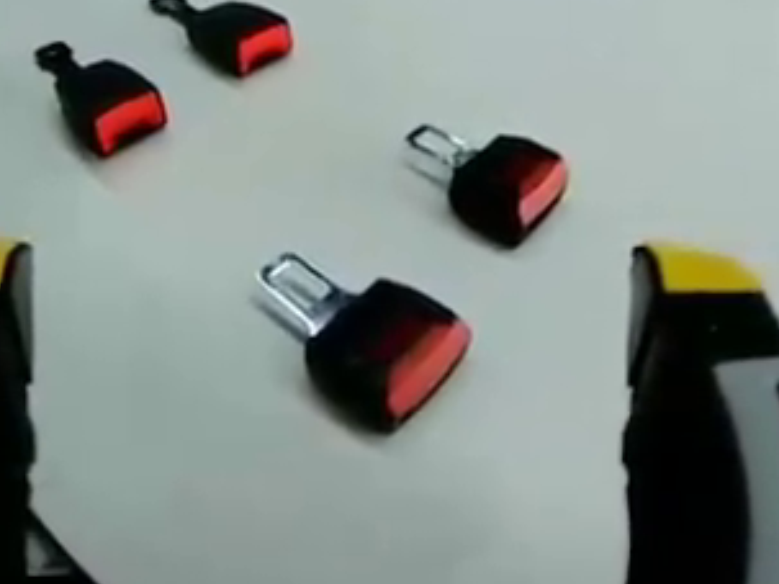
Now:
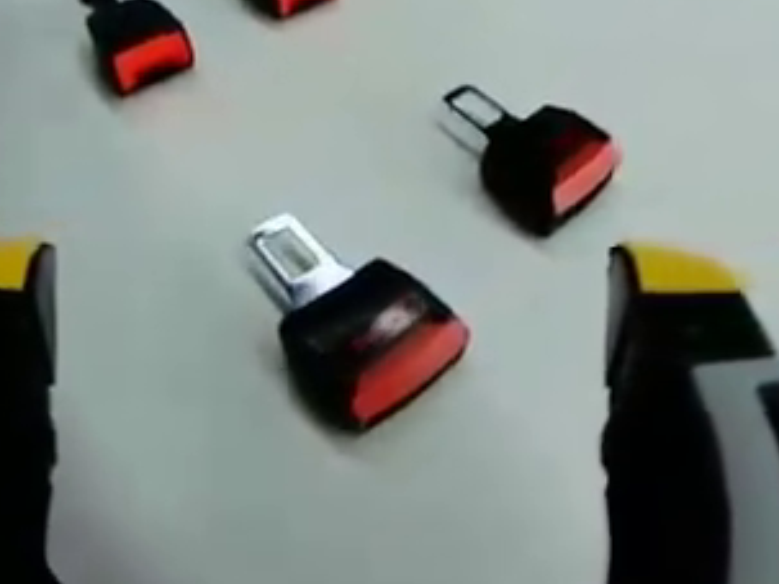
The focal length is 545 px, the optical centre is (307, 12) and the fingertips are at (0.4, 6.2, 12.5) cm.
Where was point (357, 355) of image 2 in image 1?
[385, 360]
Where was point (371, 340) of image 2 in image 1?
[395, 346]
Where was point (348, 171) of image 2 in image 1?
[329, 209]
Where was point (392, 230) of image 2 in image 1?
[377, 255]
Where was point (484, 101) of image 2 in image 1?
[442, 137]
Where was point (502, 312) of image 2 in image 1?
[490, 315]
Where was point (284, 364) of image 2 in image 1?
[307, 381]
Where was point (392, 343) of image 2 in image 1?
[412, 347]
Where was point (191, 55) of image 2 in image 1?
[164, 115]
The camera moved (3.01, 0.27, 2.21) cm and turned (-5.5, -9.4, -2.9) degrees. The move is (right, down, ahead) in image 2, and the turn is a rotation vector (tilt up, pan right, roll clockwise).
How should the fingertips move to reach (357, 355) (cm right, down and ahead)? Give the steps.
In image 1: (385, 360)
Lens distortion: large, but it mostly cancels out here
Without the rotation = (385, 360) rotated by (5.5, 9.4, 2.9) degrees = (456, 306)
Parallax in x = 456 - 357 = 99 px
Pixels from centre = 456 - 307 = 149 px
Depth = (focal length * move right - pixels from centre * move ahead) / parallax = (545 * 3.01 - 149 * 2.21) / 99 = (1640.45 - 329.29) / 99 = 1311.16 / 99 = 13.2 cm
Right of the camera: about 1.4 cm
Down from the camera: about 9.7 cm
From the fingertips = (right, down, depth) - fingertips = (1.4, 9.7, 13.2) - (0.4, 6.2, 12.5) = (1.0, 3.5, 0.7) cm
Is that point where the fingertips would close? no
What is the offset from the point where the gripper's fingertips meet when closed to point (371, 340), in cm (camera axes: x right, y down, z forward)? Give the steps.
In image 1: (395, 346)
Lens distortion: large, but it mostly cancels out here
Without the rotation = (395, 346) rotated by (5.5, 9.4, 2.9) degrees = (467, 295)
Parallax in x = 467 - 371 = 96 px
Pixels from centre = 467 - 307 = 160 px
Depth = (focal length * move right - pixels from centre * move ahead) / parallax = (545 * 3.01 - 160 * 2.21) / 96 = (1640.45 - 353.6) / 96 = 1286.85 / 96 = 13.4 cm
Right of the camera: about 1.8 cm
Down from the camera: about 9.3 cm
From the fingertips = (right, down, depth) - fingertips = (1.8, 9.3, 13.4) - (0.4, 6.2, 12.5) = (1.4, 3.1, 0.9) cm
Is that point where the fingertips would close? no
